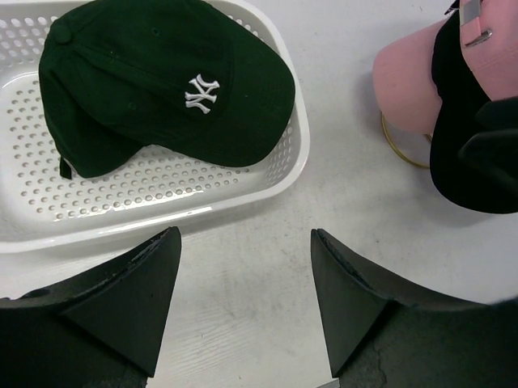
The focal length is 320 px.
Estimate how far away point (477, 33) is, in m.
0.30
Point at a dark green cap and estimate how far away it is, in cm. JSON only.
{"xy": [139, 73], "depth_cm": 26.8}
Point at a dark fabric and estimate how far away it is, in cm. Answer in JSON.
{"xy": [459, 182], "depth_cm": 40.3}
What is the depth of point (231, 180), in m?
0.40
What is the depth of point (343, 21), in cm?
50.7
